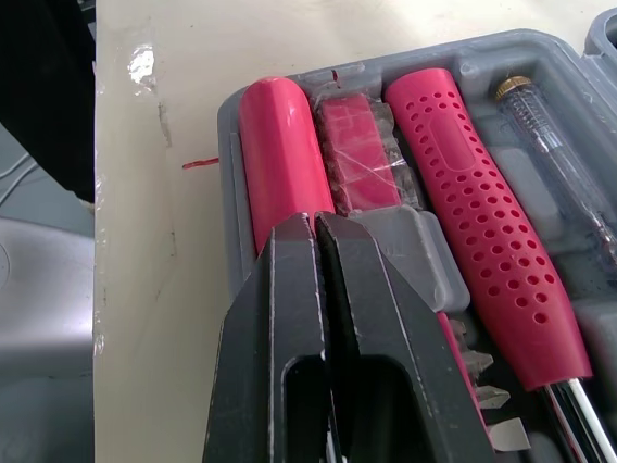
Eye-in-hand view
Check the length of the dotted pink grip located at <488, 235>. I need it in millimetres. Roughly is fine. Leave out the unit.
96
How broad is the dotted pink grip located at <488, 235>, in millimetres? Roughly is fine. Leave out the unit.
20
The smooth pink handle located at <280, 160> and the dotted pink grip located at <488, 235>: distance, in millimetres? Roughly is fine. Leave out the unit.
58
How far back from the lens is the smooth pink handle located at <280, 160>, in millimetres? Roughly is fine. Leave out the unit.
114
